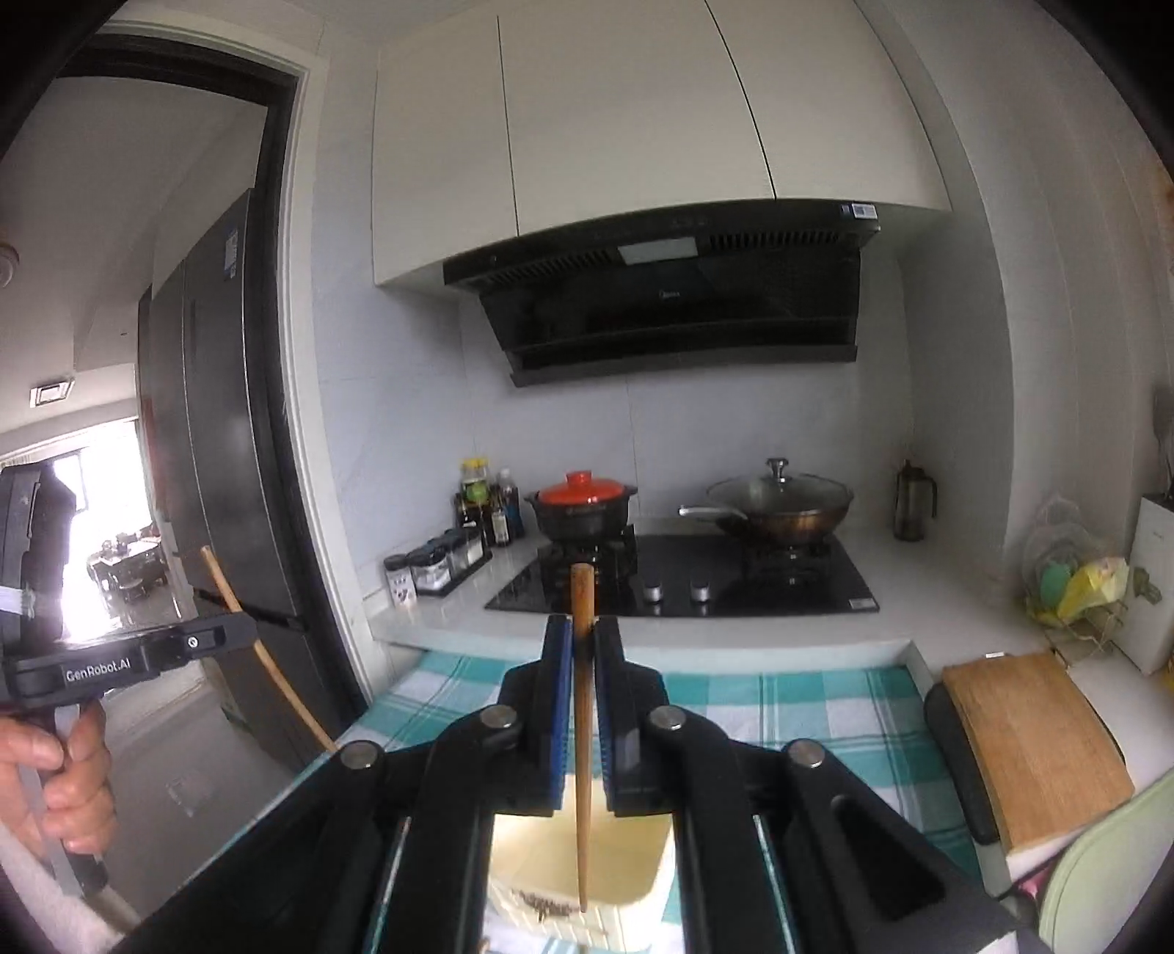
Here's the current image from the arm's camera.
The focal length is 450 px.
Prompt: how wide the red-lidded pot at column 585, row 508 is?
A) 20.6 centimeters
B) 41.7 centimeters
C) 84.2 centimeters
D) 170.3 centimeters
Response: A

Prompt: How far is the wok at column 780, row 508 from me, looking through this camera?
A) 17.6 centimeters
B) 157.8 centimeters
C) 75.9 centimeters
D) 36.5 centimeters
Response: C

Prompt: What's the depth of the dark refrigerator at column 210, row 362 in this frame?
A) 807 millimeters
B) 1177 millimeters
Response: A

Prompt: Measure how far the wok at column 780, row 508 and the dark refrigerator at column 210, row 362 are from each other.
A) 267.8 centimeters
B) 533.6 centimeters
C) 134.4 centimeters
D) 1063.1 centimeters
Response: C

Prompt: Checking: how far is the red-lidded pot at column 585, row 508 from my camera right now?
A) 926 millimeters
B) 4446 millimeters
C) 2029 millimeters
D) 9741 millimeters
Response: A

